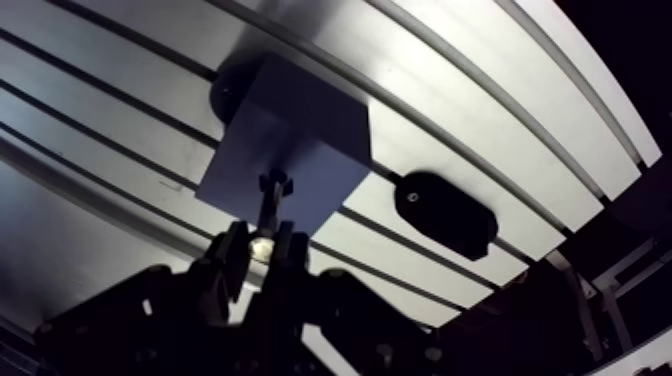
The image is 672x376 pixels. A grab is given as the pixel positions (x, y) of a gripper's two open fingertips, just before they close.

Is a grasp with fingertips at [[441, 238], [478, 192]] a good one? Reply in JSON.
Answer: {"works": true}

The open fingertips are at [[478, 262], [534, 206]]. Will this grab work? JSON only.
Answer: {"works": false, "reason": "misses"}

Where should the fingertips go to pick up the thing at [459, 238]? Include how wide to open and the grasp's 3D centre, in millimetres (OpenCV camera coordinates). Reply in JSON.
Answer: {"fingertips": [[436, 247], [493, 185]], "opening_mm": 79, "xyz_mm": [107, 16, 299]}

